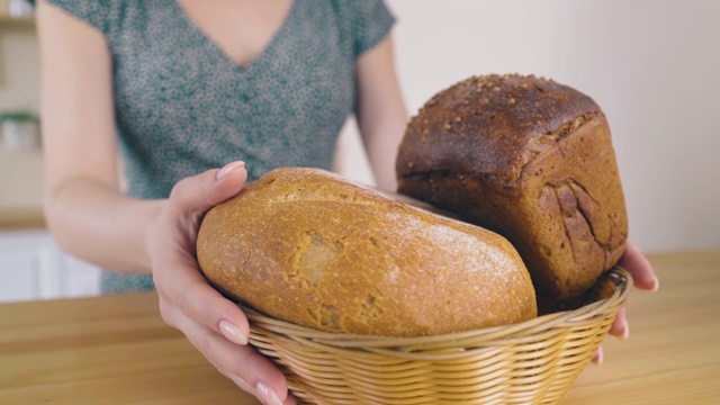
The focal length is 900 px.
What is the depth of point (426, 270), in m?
0.615
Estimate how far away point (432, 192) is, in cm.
81.2
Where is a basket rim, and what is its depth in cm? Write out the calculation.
Location: (457, 336)
Endpoints: (251, 330), (626, 299)
Span in pixels = sqrt((626 - 251)**2 + (330 - 299)**2) = 376 px
Real span ~ 25.0 cm
Distance from the camera = focal length * real span / span in pixels = 900 * 25.0 / 376 = 59.8 cm
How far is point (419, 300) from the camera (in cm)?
60.4
